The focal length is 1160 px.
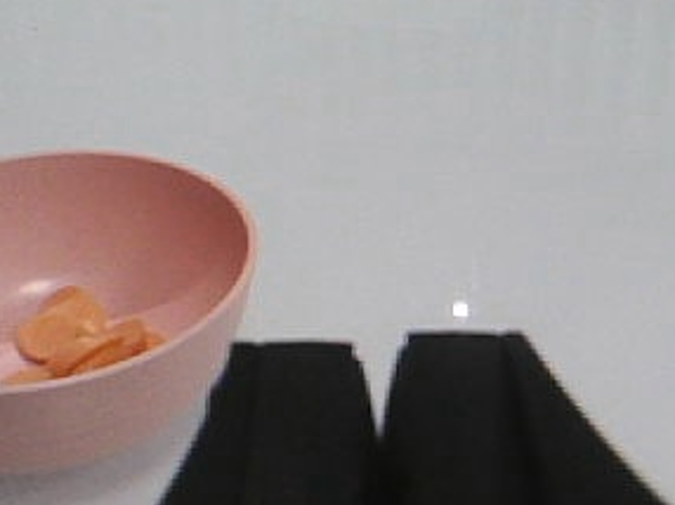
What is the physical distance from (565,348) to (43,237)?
19.4 cm

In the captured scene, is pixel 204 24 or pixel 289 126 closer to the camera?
pixel 289 126

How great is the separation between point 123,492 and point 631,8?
0.488 m

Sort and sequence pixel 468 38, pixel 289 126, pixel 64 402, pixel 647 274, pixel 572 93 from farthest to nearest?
pixel 468 38, pixel 572 93, pixel 289 126, pixel 647 274, pixel 64 402

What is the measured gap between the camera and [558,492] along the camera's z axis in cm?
8.8

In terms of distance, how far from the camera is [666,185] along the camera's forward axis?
1.745 feet

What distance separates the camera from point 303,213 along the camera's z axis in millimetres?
504

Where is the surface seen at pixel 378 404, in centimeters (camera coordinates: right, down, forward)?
(1.4, 5.0, 39.6)

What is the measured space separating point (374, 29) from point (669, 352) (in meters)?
0.325

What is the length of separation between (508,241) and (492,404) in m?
0.394

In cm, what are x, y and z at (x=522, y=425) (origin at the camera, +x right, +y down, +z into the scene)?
(1.5, 1.4, 9.7)

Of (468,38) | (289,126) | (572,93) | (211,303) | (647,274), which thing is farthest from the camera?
(468,38)

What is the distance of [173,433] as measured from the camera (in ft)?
1.272

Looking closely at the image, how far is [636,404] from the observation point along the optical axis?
0.405 metres

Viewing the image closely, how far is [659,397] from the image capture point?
1.335ft

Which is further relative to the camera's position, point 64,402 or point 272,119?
point 272,119

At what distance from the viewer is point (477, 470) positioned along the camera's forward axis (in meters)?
0.092

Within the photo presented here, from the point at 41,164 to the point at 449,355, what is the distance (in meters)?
0.342

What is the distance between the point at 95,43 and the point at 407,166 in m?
0.223

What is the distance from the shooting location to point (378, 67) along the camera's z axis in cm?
64.0

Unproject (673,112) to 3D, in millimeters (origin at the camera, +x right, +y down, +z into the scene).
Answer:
(174, -72, 596)

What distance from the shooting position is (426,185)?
52.8 cm

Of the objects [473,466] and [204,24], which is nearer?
[473,466]
